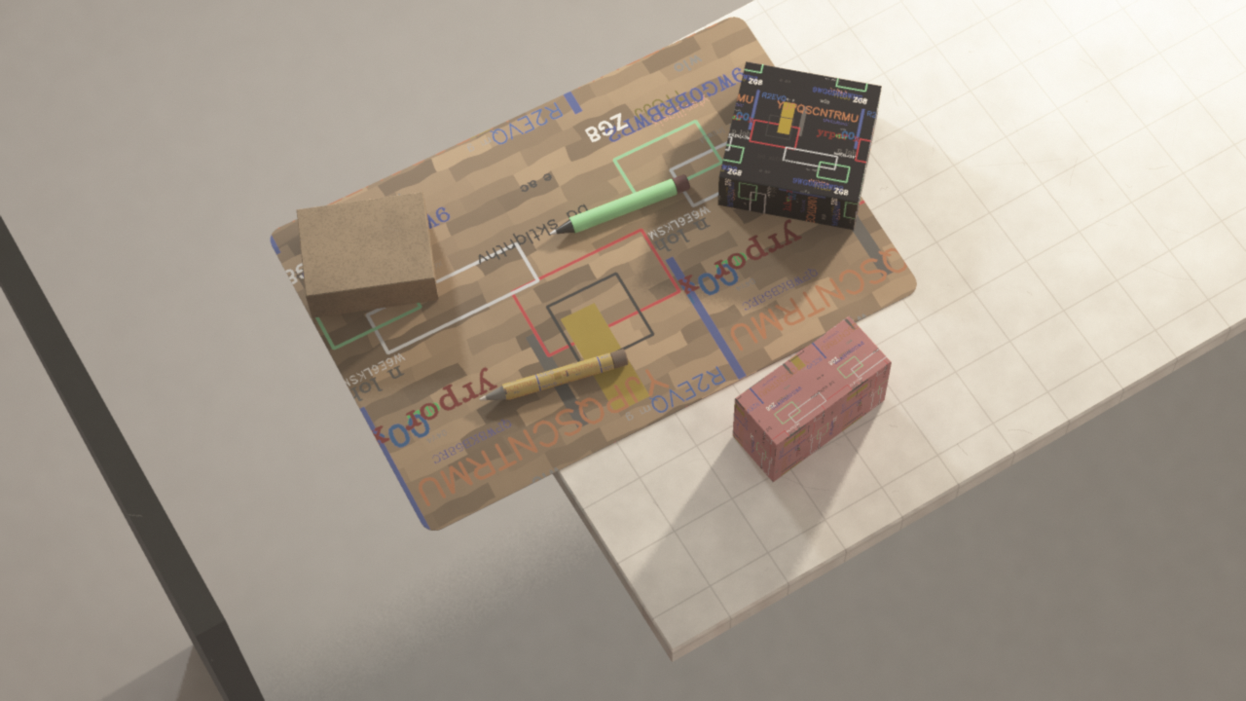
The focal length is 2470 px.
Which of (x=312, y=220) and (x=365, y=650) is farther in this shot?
(x=365, y=650)

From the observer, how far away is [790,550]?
2077 mm

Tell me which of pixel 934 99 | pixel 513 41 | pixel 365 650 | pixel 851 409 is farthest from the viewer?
pixel 513 41

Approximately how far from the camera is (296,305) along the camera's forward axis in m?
3.05

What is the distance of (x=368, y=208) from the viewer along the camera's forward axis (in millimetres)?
2174

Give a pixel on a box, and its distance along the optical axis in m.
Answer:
(811, 398), 2.050 m

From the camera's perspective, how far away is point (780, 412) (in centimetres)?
204.5

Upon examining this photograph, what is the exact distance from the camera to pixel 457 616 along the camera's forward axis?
287.3cm

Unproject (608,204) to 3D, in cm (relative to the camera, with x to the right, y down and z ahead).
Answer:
(-1.3, -13.0, 220.4)

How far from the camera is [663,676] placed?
283.8cm

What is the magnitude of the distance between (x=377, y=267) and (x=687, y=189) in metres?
0.29

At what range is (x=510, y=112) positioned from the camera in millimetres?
3165

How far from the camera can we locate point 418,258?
2152mm

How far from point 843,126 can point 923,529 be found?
0.84 m

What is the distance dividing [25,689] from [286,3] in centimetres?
96.7

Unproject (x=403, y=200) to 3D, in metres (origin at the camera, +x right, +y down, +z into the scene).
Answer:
(-0.193, -0.132, 2.177)

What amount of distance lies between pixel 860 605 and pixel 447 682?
19.12 inches

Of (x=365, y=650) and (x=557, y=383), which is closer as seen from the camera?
(x=557, y=383)
